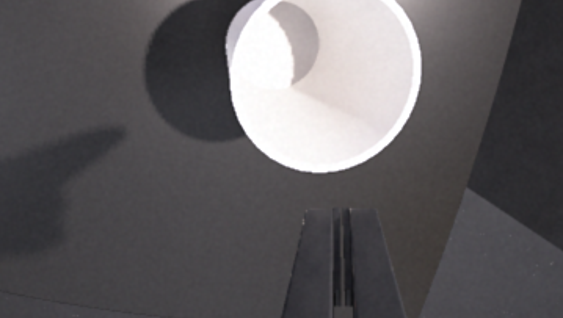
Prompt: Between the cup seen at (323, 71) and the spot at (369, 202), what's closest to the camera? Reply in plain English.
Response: For the cup seen at (323, 71) versus the spot at (369, 202), closer to the camera is the cup seen at (323, 71).

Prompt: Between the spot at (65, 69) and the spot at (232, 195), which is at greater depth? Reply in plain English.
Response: In this photo, of the spot at (65, 69) and the spot at (232, 195), the more distant one is the spot at (232, 195).

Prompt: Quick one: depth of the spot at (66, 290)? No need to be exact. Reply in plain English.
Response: Measured from the camera, the spot at (66, 290) is 12 in away.

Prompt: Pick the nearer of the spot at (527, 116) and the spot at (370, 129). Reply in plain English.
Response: Of the two, the spot at (527, 116) and the spot at (370, 129), the one nearest the camera is the spot at (370, 129).

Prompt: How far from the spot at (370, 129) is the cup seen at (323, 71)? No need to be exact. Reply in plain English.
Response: Straight-line distance, the cup seen at (323, 71) to the spot at (370, 129): 3 in.

